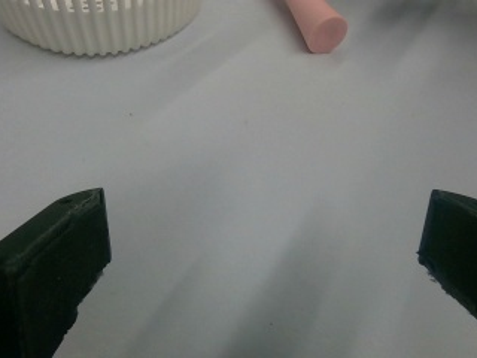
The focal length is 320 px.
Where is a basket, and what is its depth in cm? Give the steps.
Location: (94, 24)
Edge pixels: (5, 28), (184, 28)
Span in pixels = 184 - 5 = 179 px
Actual span ≈ 11.2 cm
Distance from the camera = focal length × actual span / span in pixels = 320 × 11.2 / 179 = 20.0 cm
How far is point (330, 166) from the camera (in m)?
0.18
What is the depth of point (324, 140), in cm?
19.3
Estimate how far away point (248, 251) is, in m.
0.14
